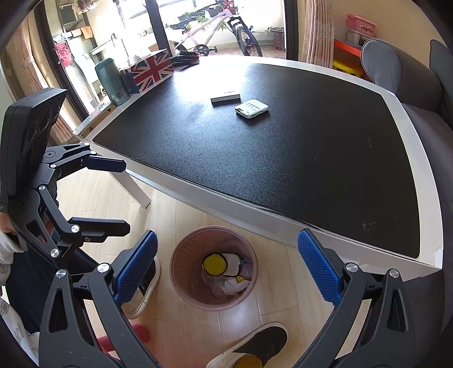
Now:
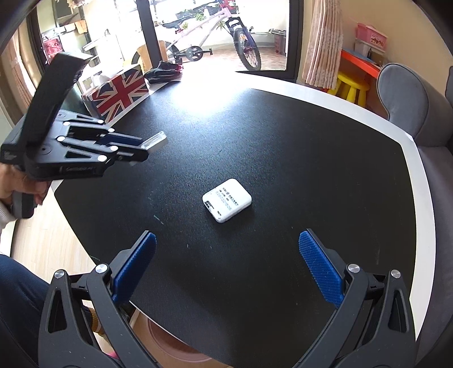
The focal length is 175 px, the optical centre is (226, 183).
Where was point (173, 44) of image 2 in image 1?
[180, 43]
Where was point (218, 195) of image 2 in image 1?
[245, 105]
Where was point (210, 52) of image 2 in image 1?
[215, 50]
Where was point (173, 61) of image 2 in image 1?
hidden
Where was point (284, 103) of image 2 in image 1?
[286, 72]
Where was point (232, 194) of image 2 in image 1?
[254, 105]
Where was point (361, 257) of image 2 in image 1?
[355, 140]
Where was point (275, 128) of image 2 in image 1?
[278, 81]
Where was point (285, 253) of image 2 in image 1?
[297, 131]
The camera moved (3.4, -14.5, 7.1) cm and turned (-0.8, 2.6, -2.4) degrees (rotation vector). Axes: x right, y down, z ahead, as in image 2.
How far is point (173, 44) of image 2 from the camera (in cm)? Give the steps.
Match in image 1: (180, 43)
Lens distortion: too large to triangulate
Depth by eye ≈ 109.1 cm
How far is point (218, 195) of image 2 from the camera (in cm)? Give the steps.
Match in image 1: (245, 105)
Lens distortion: too large to triangulate
Depth by eye ≈ 19.7 cm
